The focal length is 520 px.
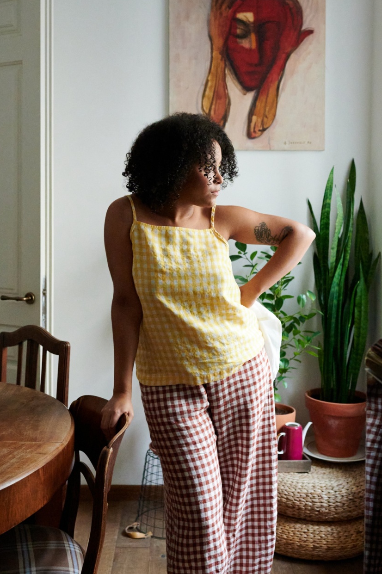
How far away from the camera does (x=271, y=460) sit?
1.64m

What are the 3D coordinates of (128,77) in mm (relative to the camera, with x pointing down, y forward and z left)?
(-1026, 2531, 304)

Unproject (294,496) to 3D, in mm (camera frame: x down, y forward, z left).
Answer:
(859, 2111, -425)

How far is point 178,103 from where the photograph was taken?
2527mm

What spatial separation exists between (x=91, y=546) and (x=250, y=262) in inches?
66.2

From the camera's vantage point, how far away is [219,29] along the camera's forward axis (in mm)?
2497

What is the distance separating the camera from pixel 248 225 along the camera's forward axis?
1.69 m

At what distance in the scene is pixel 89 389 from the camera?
8.70 feet

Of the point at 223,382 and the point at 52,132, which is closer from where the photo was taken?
the point at 223,382

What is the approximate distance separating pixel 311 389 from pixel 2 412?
1622mm

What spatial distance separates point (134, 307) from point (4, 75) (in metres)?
1.53

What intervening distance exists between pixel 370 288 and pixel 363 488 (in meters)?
0.92

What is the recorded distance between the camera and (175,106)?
2.53 m

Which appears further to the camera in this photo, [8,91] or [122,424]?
[8,91]

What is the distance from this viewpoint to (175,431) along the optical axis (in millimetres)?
1433

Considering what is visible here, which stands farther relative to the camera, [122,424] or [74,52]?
[74,52]

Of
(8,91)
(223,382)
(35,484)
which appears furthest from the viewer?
(8,91)

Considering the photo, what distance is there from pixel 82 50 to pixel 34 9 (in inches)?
10.8

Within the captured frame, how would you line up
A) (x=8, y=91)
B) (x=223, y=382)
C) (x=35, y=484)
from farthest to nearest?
(x=8, y=91) → (x=223, y=382) → (x=35, y=484)

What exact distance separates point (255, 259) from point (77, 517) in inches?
59.3

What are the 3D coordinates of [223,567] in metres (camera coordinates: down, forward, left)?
(0.80, 1.47, -0.09)

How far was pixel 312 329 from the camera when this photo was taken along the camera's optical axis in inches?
102

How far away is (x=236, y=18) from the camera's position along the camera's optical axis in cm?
249
